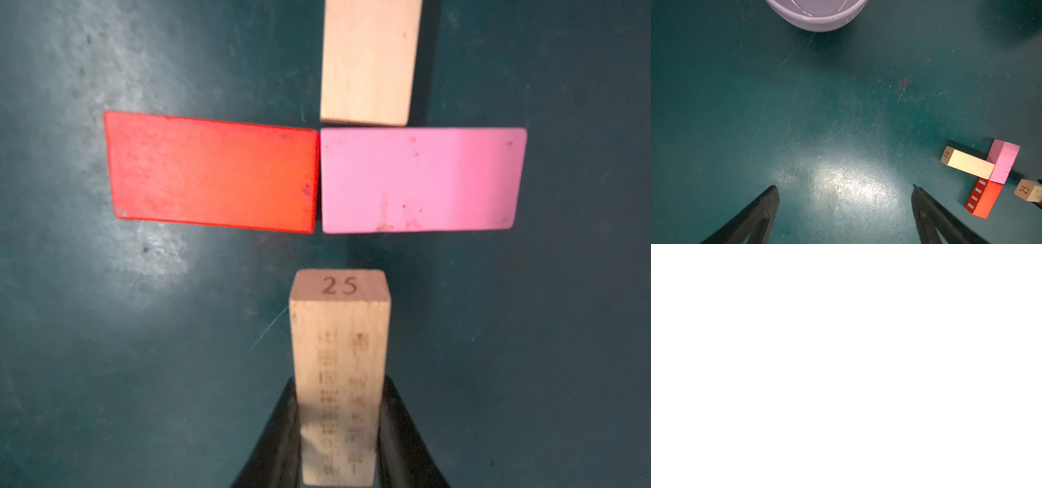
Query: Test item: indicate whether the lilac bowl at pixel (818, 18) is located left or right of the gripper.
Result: Left.
